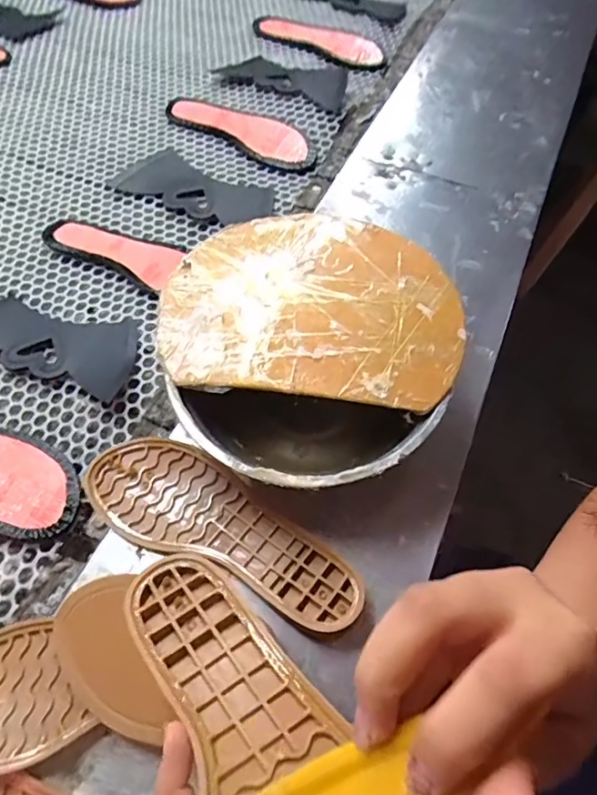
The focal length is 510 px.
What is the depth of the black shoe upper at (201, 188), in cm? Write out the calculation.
Edge pixels: (131, 166), (270, 215)
Real size ~ 18.8 cm
Apparent size = sqrt((270 - 131)**2 + (215 - 166)**2) = 147 px
Distance from the camera = focal length * real size / apparent size = 510 * 18.8 / 147 = 65.2 cm
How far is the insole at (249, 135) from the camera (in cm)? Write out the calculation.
Edge pixels: (176, 98), (315, 162)
Real size ~ 21.3 cm
Apparent size = sqrt((315 - 176)**2 + (162 - 98)**2) = 153 px
Distance from the camera = focal length * real size / apparent size = 510 * 21.3 / 153 = 71.0 cm
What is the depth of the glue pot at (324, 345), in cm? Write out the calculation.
Edge pixels: (155, 349), (465, 349)
Real size ~ 26.5 cm
Apparent size = 465 - 155 = 310 px
Distance from the camera = focal length * real size / apparent size = 510 * 26.5 / 310 = 43.6 cm
